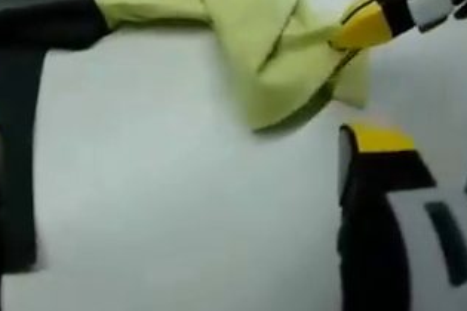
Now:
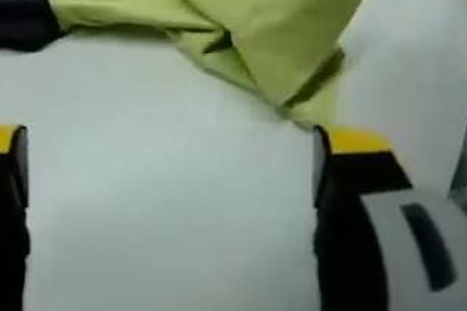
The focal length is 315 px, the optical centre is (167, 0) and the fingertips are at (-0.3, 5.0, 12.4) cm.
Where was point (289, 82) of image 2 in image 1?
[320, 69]
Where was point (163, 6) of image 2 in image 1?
[203, 0]
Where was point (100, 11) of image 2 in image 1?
[144, 7]
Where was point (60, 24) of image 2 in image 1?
[107, 21]
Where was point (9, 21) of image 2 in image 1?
[57, 22]
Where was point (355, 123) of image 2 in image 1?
[380, 107]
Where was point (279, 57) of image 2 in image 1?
[310, 44]
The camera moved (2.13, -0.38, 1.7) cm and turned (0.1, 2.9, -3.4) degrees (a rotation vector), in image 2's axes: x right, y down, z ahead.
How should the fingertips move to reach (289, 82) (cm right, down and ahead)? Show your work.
Same point in image 1: (320, 69)
Lens distortion: too large to triangulate
Depth ≈ 21.3 cm
Right of the camera ≈ 9.0 cm
Down from the camera ≈ 6.0 cm
From the fingertips = (right, down, depth) - fingertips = (9.0, 6.0, 21.3) - (-0.3, 5.0, 12.4) = (9.3, 1.0, 8.9) cm
Between the fingers? no
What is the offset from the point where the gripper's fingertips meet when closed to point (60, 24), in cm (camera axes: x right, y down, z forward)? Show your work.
Same point in image 1: (107, 21)
Lens distortion: too large to triangulate
Depth ≈ 24.5 cm
Right of the camera ≈ -8.7 cm
Down from the camera ≈ 1.9 cm
From the fingertips = (right, down, depth) - fingertips = (-8.7, 1.9, 24.5) - (-0.3, 5.0, 12.4) = (-8.4, -3.1, 12.1) cm
Between the fingers? no
